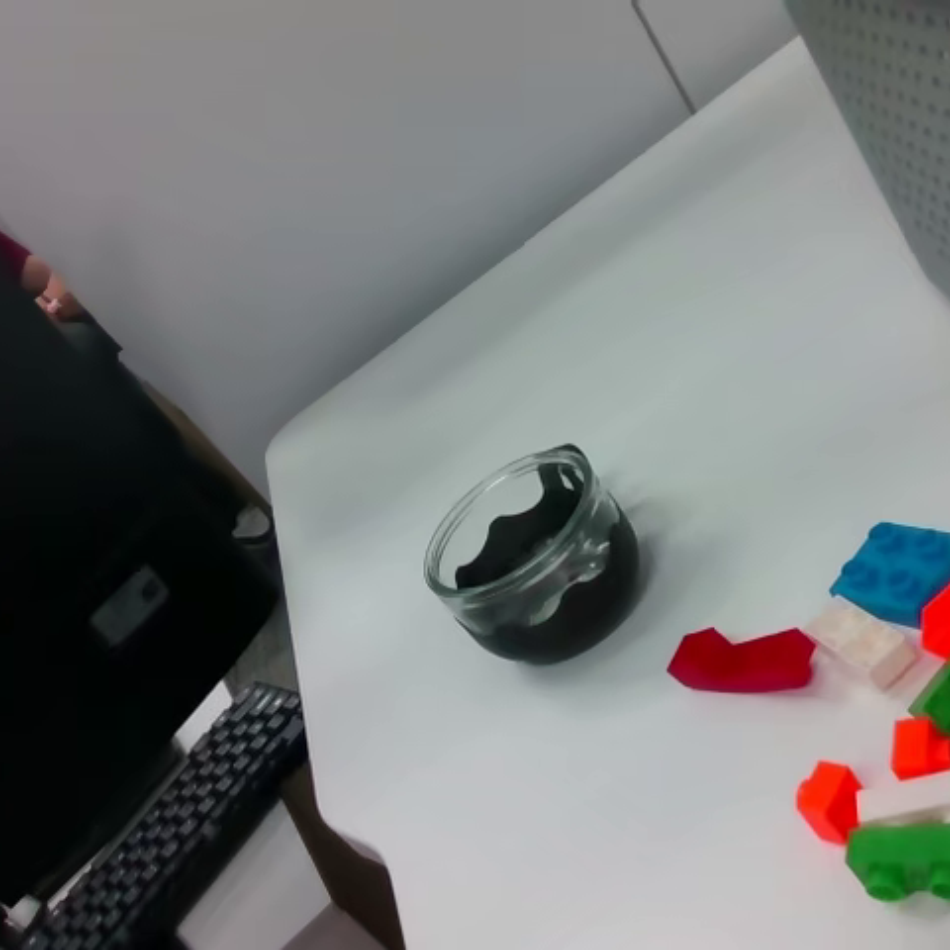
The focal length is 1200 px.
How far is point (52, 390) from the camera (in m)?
0.710
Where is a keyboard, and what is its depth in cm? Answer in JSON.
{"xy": [139, 889], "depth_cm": 83.2}
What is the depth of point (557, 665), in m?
0.453
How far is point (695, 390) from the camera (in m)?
0.540
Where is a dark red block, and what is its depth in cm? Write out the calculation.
Pixel: (768, 664)
Opposite edges: (740, 692), (741, 642)
Size in pixels = √((741 − 740)² + (692 − 642)²) = 50 px
Actual size ≈ 1.7 cm
Depth = focal length × actual size / size in pixels = 1200 × 1.7 / 50 = 40.8 cm
